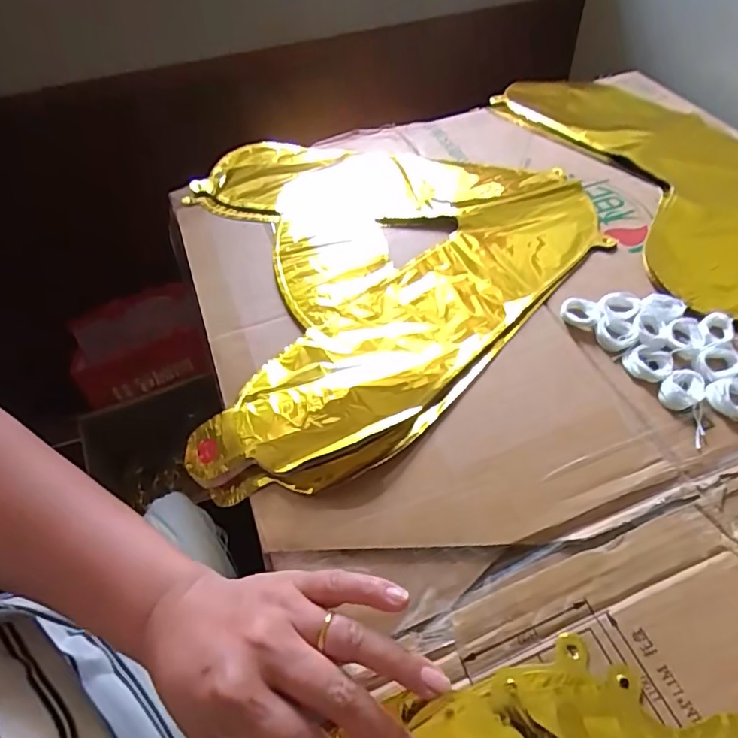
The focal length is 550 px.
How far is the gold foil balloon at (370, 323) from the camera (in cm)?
46.1
